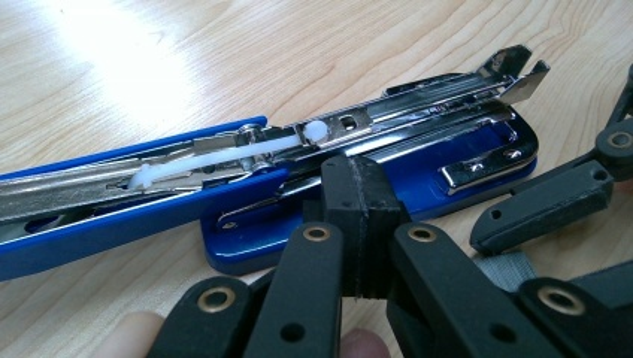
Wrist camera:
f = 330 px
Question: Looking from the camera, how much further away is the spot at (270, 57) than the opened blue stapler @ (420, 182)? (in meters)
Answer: Estimated 0.059 m.

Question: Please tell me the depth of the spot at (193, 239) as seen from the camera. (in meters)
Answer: The camera is 0.117 m from the spot at (193, 239).

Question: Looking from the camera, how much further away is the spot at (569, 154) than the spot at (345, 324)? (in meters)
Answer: It's 0.044 m deeper.

